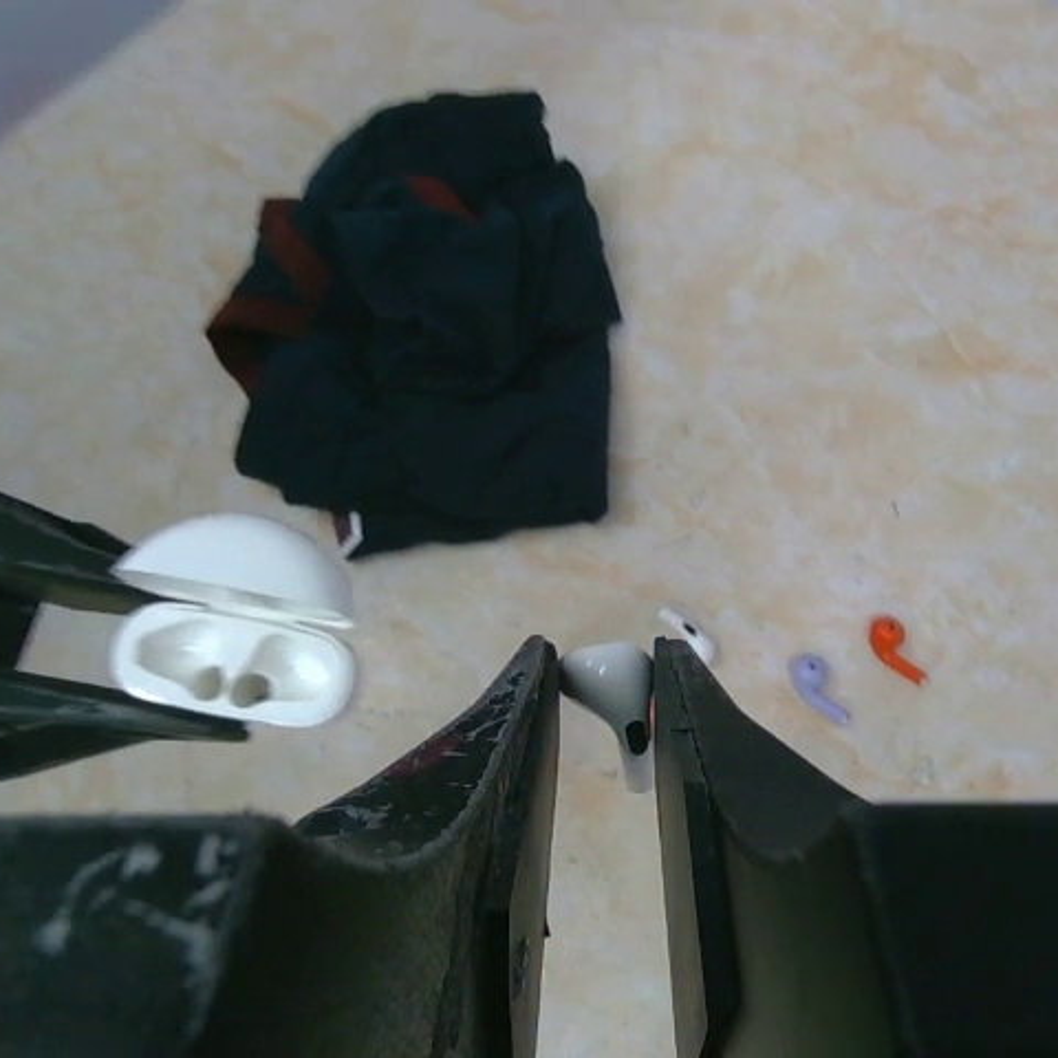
**Question:** Is the measured width of the cloth at (411, 336) above 120 mm? Answer yes or no.
**Answer:** Yes

**Question:** Please say whether the orange earbud at (887, 633) appears left or right of the white earbud at (607, 677) in the photo.
**Answer:** Right

**Question:** Hey, the place where the cloth at (411, 336) is: how would the white earbud at (607, 677) have to move to get there, in the camera's left/right, up/down and forward/back? Answer in millimetres.
**Answer:** 95 mm left, then 112 mm up, then 240 mm forward

**Question:** If the cloth at (411, 336) is your reference, is the orange earbud at (887, 633) up or down in this image?
**Answer:** Down

